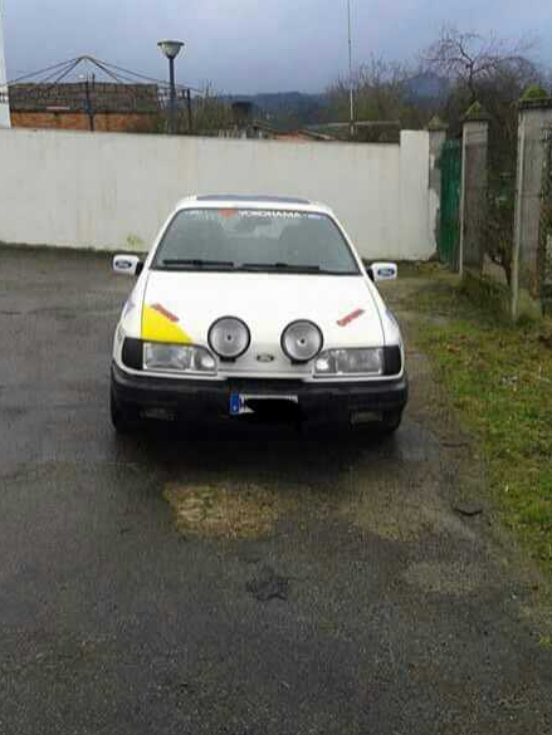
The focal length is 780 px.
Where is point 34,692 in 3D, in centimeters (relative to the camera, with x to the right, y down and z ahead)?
(-82, 111, 267)

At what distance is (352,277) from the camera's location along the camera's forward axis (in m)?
5.52

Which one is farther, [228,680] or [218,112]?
[218,112]

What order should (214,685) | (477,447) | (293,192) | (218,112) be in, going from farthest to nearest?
(218,112), (293,192), (477,447), (214,685)

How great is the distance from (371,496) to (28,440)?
2301mm

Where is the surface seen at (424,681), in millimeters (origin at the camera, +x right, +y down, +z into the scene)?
(529, 1123, 2831)

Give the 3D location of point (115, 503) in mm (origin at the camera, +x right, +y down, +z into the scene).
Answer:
(-870, 733, 4214)

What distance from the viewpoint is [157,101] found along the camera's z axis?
29008 millimetres

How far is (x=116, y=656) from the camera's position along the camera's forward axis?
2.89m

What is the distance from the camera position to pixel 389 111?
30.5m

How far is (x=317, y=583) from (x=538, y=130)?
19.2ft

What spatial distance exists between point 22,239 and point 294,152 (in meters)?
6.19

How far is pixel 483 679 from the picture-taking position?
113 inches

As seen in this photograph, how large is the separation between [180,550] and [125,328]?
1543 mm

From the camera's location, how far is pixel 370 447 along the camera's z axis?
5121 mm

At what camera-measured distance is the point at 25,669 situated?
279 cm

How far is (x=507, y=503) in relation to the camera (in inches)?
171

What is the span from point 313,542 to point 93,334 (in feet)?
16.6

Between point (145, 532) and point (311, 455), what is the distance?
4.61 feet

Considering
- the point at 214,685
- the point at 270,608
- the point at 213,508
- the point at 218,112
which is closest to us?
the point at 214,685

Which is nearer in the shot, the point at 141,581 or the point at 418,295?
the point at 141,581

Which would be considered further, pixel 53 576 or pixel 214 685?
pixel 53 576

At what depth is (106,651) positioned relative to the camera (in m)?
2.92
